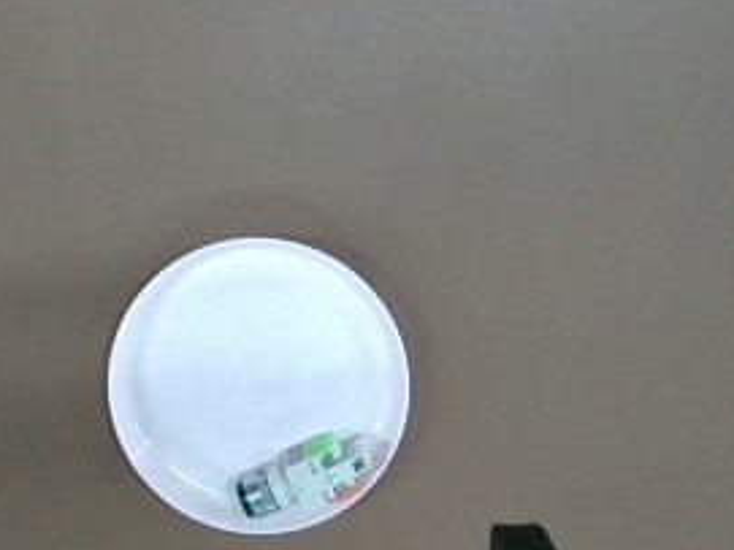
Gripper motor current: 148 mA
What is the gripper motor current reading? 148 mA
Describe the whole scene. A round white plate rests on a plain grey-brown surface, toward the lower left of the view. Near the plate's lower edge lies a small, mostly white object with green and orange parts and a metallic-looking end. A dark shape pokes into view at the bottom edge, and the rest of the surface is empty.
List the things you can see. white plate, small white and green object, dark shape at the bottom edge, brownish surface
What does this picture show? A round white plate sits on a plain brownish surface with a small white, green and orange object lying on it.
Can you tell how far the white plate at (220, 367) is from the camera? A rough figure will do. around 65 cm
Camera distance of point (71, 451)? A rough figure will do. around 66 cm
